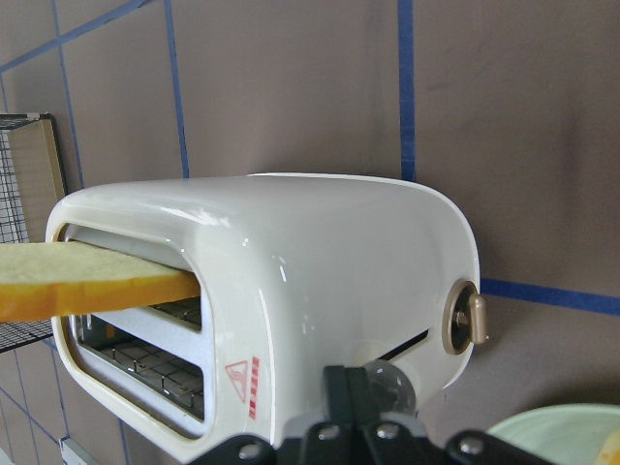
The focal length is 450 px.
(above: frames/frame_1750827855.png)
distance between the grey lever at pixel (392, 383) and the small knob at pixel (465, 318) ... 93 mm
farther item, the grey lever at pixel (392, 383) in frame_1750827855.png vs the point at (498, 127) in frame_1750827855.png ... The point at (498, 127) in frame_1750827855.png
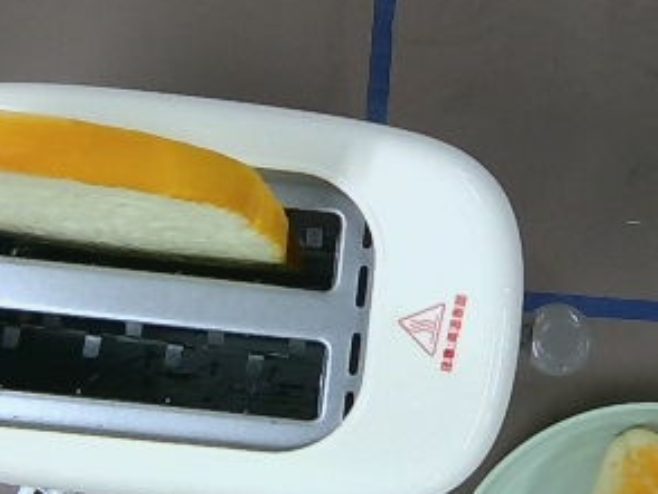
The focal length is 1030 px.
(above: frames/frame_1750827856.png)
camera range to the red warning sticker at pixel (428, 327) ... 332 mm
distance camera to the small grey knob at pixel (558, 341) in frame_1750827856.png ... 351 mm
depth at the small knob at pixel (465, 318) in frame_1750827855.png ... 233 mm
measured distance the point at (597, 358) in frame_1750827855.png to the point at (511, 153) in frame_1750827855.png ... 121 mm
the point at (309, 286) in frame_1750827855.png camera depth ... 161 mm
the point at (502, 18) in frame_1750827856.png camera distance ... 489 mm
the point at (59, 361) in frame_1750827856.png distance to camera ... 374 mm
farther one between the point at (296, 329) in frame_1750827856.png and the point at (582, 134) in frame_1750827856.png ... The point at (582, 134) in frame_1750827856.png
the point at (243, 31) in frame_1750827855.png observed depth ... 362 mm
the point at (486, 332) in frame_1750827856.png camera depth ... 332 mm
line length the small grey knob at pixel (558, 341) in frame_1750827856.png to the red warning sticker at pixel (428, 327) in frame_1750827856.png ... 50 mm
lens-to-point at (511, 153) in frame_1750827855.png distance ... 249 mm
